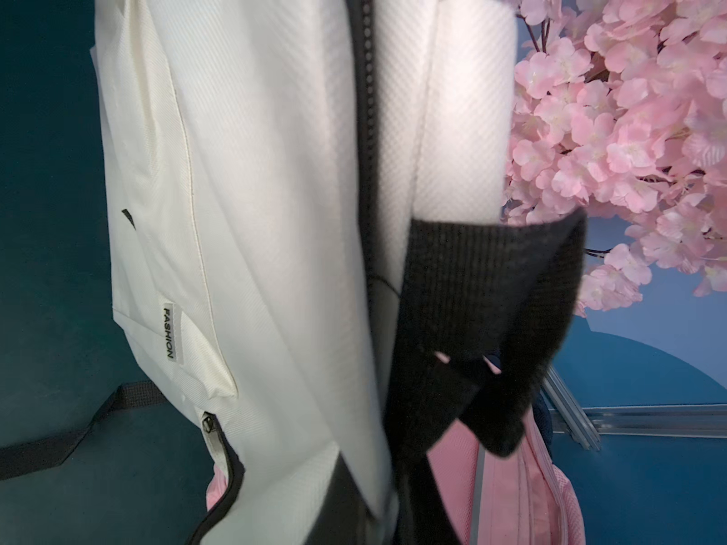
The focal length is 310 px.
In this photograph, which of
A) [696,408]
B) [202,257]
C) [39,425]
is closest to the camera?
[202,257]

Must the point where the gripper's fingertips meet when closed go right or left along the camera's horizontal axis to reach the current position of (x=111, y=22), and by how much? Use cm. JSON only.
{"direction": "left", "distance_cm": 13.9}

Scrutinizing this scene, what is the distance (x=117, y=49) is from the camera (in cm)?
16.4

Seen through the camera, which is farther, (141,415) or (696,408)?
(696,408)

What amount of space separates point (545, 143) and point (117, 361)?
0.504 m

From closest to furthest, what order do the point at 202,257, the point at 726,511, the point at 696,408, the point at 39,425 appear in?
the point at 202,257 < the point at 39,425 < the point at 726,511 < the point at 696,408

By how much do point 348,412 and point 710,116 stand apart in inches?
12.32

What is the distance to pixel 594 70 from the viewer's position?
0.866 ft

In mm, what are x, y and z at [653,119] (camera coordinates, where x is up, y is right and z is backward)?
(112, 227, -232)

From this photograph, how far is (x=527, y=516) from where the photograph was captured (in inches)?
14.45

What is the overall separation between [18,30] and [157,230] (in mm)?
497

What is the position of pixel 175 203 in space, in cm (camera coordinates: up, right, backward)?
(3.6, -10.5, -17.1)

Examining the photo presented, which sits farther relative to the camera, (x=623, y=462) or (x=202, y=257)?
(x=623, y=462)

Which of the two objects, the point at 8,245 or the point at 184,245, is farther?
the point at 8,245

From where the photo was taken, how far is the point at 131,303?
0.803ft

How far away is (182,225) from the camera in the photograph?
171 mm

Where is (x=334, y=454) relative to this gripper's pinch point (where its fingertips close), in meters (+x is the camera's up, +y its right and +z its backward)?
(-0.005, -0.011, 0.000)

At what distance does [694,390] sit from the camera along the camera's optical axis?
490 millimetres

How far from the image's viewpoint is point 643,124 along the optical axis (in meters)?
0.234

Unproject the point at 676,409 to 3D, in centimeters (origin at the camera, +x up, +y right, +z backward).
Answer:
(-21.1, 51.7, -50.5)

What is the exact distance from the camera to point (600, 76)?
10.34 inches

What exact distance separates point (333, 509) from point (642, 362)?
2.218 ft

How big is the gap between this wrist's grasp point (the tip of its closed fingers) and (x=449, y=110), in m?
0.087

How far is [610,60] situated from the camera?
24.6 cm

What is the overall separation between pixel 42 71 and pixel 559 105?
25.12 inches

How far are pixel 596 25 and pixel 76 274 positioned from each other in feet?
1.870

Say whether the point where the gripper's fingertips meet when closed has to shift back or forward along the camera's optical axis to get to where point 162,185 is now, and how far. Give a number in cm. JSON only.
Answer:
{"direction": "forward", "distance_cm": 7.9}
